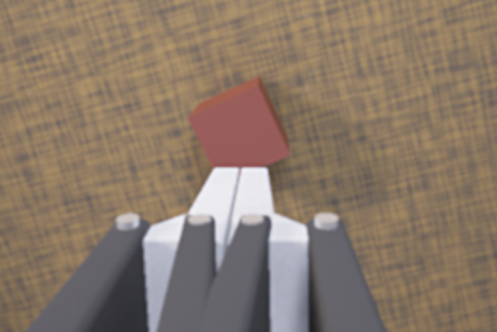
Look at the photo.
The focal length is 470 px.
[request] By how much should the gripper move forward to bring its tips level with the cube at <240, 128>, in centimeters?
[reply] The along-axis distance from the fingertips to the cube at <240, 128> works out to 17.0 cm.
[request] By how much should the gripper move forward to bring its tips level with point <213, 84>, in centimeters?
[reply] The along-axis distance from the fingertips to point <213, 84> works out to 22.1 cm.
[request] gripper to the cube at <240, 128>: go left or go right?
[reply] Measured against the claw, the cube at <240, 128> lies left.
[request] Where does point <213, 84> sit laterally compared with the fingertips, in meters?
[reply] The sideways correction needed to align the end effector with point <213, 84> is 0.035 m to the left.
